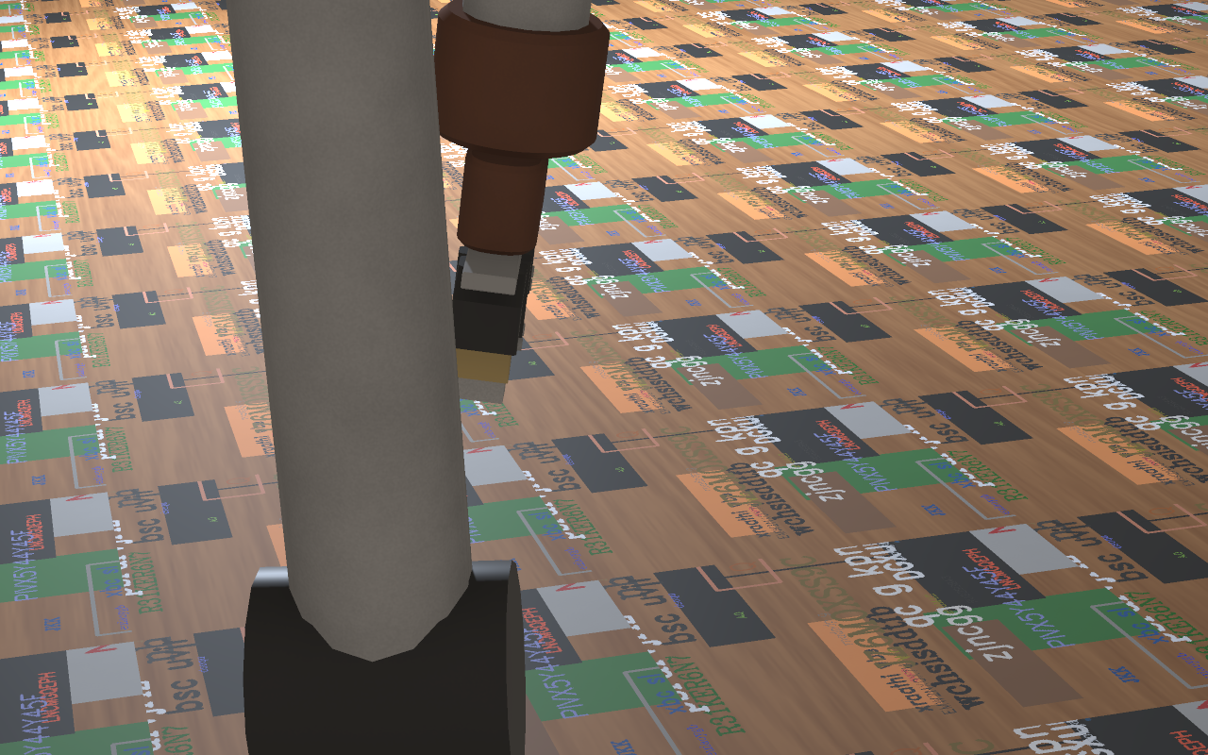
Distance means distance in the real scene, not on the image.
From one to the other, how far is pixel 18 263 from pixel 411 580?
1122mm

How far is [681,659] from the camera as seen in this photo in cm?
95.5

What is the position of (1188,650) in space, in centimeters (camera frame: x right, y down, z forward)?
(22.4, 10.5, 94.2)

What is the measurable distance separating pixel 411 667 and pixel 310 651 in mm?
24

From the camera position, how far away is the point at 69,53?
8.254 feet

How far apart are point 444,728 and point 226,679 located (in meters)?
0.39

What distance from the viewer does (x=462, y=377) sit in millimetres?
870

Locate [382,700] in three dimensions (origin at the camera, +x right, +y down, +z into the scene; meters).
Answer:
(-0.052, 0.076, 0.581)

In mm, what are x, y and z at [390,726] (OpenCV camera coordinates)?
(-51, 82, 581)

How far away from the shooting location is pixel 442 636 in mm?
583

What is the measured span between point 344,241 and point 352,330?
0.02 metres

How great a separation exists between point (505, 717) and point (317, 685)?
45 mm

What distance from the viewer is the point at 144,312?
4.919 feet

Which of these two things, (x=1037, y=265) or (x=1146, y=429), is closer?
(x=1146, y=429)

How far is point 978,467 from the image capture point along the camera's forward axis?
1.16m

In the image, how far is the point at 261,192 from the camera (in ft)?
1.79

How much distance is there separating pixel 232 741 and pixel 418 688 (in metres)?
0.34

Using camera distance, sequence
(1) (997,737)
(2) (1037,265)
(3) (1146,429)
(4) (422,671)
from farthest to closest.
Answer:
(2) (1037,265) → (3) (1146,429) → (1) (997,737) → (4) (422,671)

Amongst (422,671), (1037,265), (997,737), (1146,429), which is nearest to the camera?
(422,671)

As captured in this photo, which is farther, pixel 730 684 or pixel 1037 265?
pixel 1037 265

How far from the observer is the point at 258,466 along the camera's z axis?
1.21 m

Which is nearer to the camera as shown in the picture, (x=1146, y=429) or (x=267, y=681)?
(x=267, y=681)

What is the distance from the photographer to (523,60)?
0.83 m
